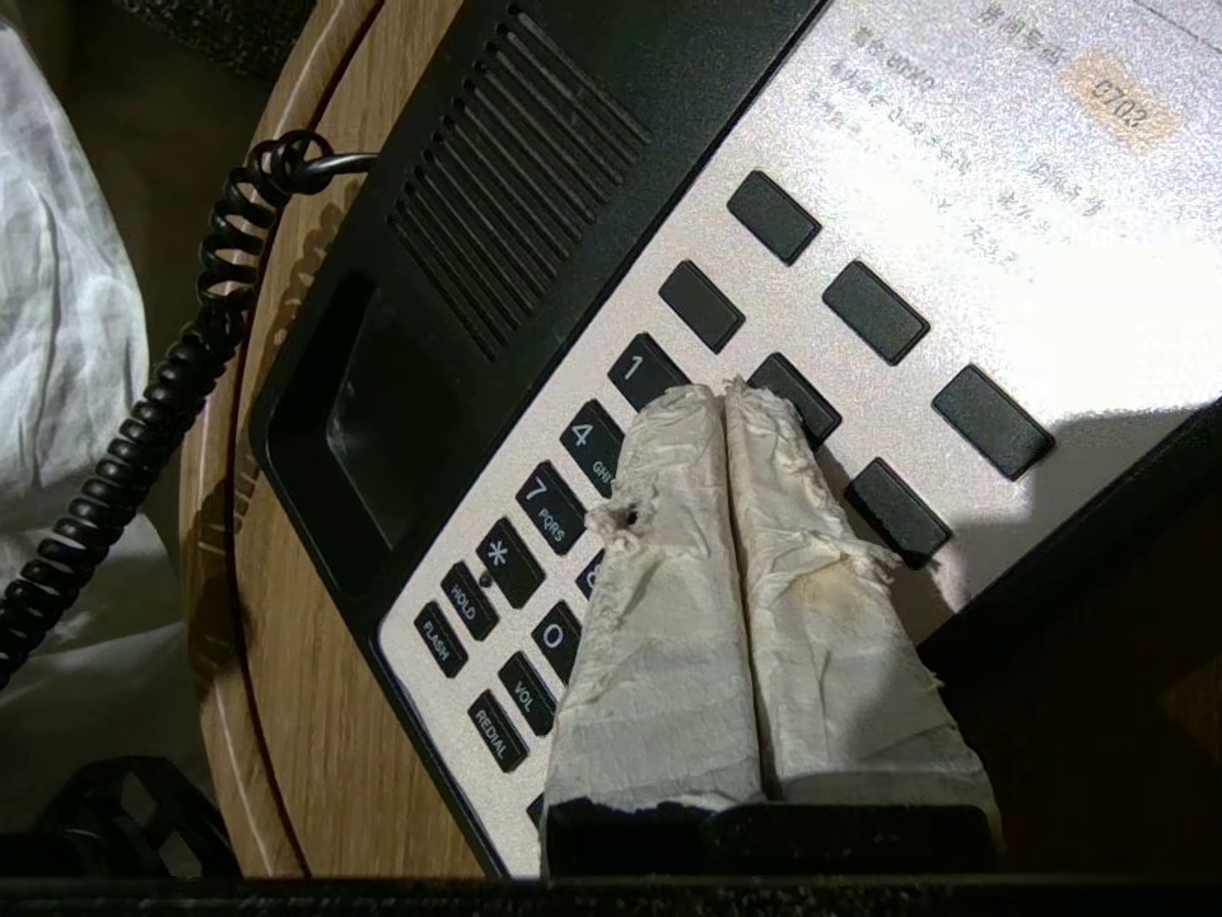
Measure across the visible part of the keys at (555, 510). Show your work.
Real size ≈ 1.5 cm
Endpoints: (529, 476), (577, 539)
Size in pixels = √((577 − 529)² + (539 − 476)²) = 79 px
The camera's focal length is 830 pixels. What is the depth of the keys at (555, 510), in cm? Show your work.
Depth = focal length × real size / size in pixels = 830 × 1.5 / 79 = 15.8 cm
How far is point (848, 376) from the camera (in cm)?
12.0
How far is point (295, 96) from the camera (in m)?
0.262
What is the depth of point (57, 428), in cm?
39.2
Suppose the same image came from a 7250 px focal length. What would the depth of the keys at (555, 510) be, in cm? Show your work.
Depth = focal length × real size / size in pixels = 7250 × 1.5 / 79 = 137.7 cm
